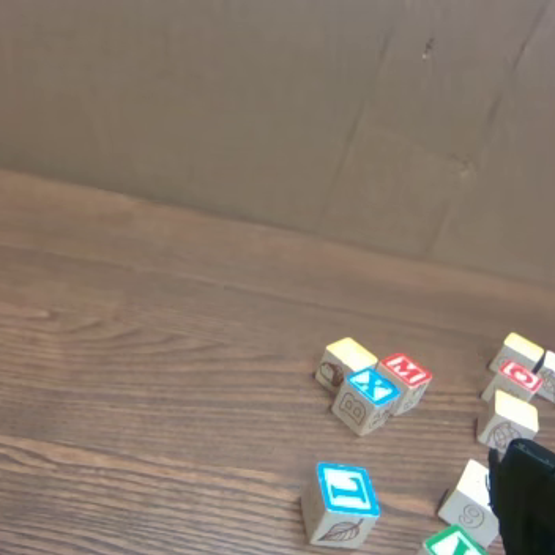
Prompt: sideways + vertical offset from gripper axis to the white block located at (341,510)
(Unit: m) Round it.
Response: Move the gripper 0.06 m right and 0.14 m down.

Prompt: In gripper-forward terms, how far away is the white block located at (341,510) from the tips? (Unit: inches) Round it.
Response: Close to 4 in.

